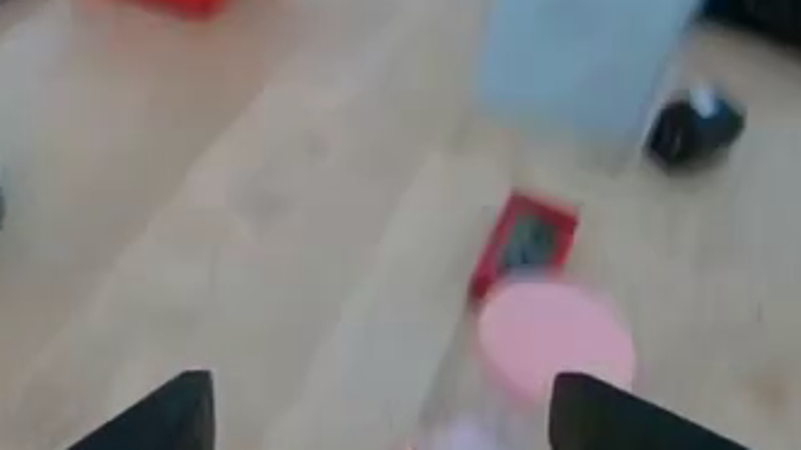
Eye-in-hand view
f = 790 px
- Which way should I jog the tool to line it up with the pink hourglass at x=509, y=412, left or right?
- To reach the pink hourglass at x=509, y=412, the hand has to go right.
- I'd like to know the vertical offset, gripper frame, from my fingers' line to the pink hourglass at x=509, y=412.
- From the hand camera's perspective, the pink hourglass at x=509, y=412 is offset from the gripper centerline by 2 inches down.
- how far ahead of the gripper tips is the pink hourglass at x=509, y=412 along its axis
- Depth-wise, along the approach, the pink hourglass at x=509, y=412 lies in front of the fingers by 3 inches.
